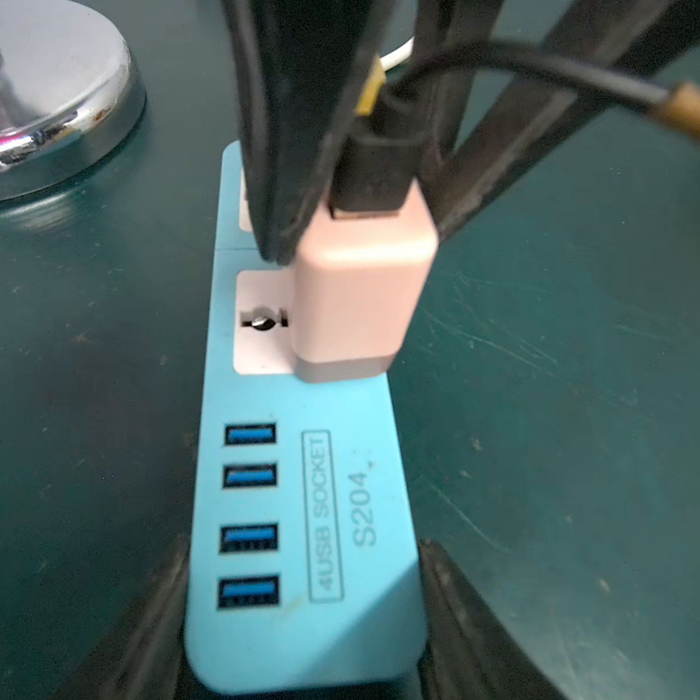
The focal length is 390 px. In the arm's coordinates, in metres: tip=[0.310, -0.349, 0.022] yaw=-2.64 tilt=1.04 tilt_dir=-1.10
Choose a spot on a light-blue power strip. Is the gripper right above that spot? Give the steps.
Light-blue power strip: at (298, 515)
Going straight down, the gripper lands at: (308, 564)
Error right in the image ≈ -0.003 m
Error up in the image ≈ 0.007 m
Image right, in the arm's axes = (cos(yaw), sin(yaw)) = (cos(-2.64), sin(-2.64)) = (-0.877, -0.481)
Image up, in the arm's axes = (-sin(yaw), cos(yaw)) = (0.481, -0.877)
Move = error right · image right + error up · image up = -0.003 · (-0.877, -0.481) + 0.007 · (0.481, -0.877) = (0.006, -0.005) m
Goal = tip + move = (0.310, -0.349) + (0.006, -0.005) = (0.316, -0.354) m
Distance to move = √(0.006² + (-0.005)²) = 0.008 m
Lined up (within 0.02 m)? 0.008 < 0.02, so yes
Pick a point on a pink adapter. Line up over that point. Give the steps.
Pink adapter: at (359, 291)
Going straight down, the gripper lands at: (308, 564)
Error right in the image ≈ 0.008 m
Error up in the image ≈ 0.039 m
Image right, in the arm's axes = (cos(yaw), sin(yaw)) = (cos(-2.64), sin(-2.64)) = (-0.877, -0.481)
Image up, in the arm's axes = (-sin(yaw), cos(yaw)) = (0.481, -0.877)
Move = error right · image right + error up · image up = 0.008 · (-0.877, -0.481) + 0.039 · (0.481, -0.877) = (0.012, -0.038) m
Goal = tip + move = (0.310, -0.349) + (0.012, -0.038) = (0.322, -0.387) m
Distance to move = √(0.012² + (-0.038)²) = 0.040 m
Lined up already (within 0.02 m)? 0.040 ≥ 0.02, so no
